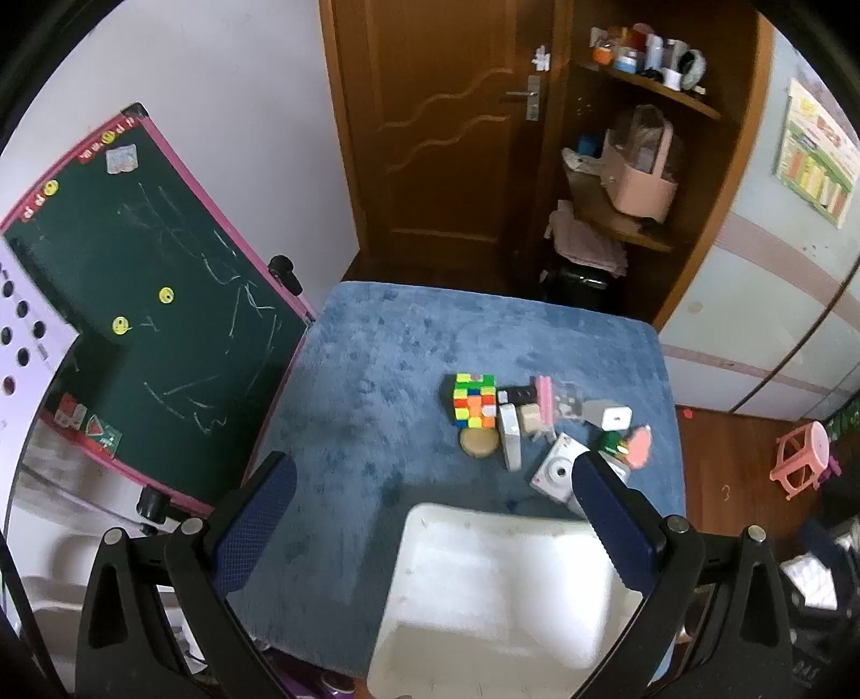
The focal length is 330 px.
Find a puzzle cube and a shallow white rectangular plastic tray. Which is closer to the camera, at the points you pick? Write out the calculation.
Puzzle cube: at (473, 397), depth ≈ 41.5 cm
Shallow white rectangular plastic tray: at (500, 605), depth ≈ 31.5 cm
Comparison: 31.5 < 41.5
Answer: shallow white rectangular plastic tray
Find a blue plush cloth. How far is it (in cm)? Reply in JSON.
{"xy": [363, 413], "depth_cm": 47.5}
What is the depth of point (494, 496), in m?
0.400
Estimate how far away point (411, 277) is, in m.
1.607
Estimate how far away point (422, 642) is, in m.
0.291
